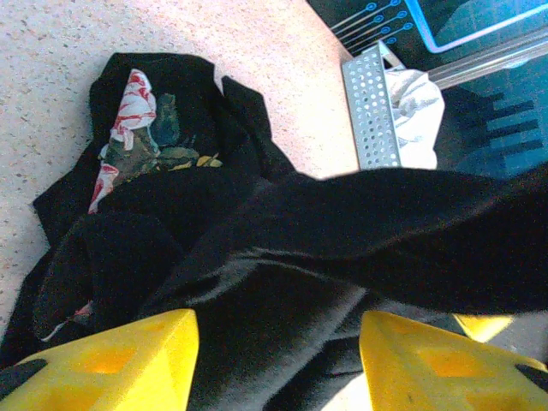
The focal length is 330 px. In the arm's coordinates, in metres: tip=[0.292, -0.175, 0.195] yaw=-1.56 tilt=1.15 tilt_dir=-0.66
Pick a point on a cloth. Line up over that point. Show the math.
Cloth: pixel (443, 250)
Spot straight below the gripper: (66, 320)
Error right in the image ≈ -0.006 m (measured parallel to the ground, though from here the point appears right of the landing spot)
Error up in the image ≈ 0.016 m
Image right, in the arm's axes = (cos(yaw), sin(yaw)) = (cos(-1.56), sin(-1.56)) = (0.011, -1.000)
Image up, in the arm's axes = (-sin(yaw), cos(yaw)) = (1.000, 0.011)
Move = error right × image right + error up × image up = -0.006 × (0.011, -1.000) + 0.016 × (1.000, 0.011) = (0.016, 0.006) m
New position = tip + move = (0.292, -0.175) + (0.016, 0.006) = (0.308, -0.169) m
Length of the move = √(0.016² + 0.006²) = 0.017 m
Already lined up (within 0.02 m)? 0.017 < 0.02, so yes
